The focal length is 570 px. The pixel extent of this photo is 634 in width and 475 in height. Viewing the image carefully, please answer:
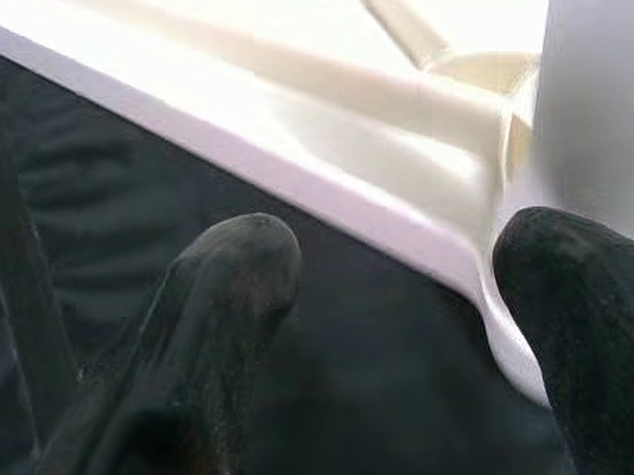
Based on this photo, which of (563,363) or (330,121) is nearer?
(563,363)

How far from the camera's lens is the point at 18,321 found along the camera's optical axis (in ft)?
0.67

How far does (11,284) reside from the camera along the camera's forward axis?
8.49 inches

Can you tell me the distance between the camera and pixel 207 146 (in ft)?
0.74

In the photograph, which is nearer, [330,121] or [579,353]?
[579,353]

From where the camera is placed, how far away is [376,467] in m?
0.15

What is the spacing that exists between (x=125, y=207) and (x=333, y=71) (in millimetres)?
95

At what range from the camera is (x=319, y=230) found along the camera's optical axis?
0.642 ft

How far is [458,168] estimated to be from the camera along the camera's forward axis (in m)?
0.19

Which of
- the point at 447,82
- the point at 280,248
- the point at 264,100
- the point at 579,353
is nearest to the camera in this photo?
the point at 579,353

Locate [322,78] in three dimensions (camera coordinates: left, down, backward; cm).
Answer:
(-0.2, -6.2, -21.9)

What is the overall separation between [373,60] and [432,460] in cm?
14.1

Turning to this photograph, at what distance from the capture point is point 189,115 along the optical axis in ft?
0.74

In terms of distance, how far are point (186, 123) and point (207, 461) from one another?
18.3 cm

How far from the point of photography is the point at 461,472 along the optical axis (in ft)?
0.46

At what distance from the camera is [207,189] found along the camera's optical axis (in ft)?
0.72

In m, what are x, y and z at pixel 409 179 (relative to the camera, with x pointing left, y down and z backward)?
(-0.032, -0.020, -0.191)

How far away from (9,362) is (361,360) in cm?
11.8

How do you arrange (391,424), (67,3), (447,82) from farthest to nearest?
(67,3) > (447,82) > (391,424)

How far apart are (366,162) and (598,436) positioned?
0.14m

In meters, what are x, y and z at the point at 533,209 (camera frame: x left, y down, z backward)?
(-0.035, -0.005, -0.091)

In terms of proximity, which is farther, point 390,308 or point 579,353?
point 390,308

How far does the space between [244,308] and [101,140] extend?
199 millimetres
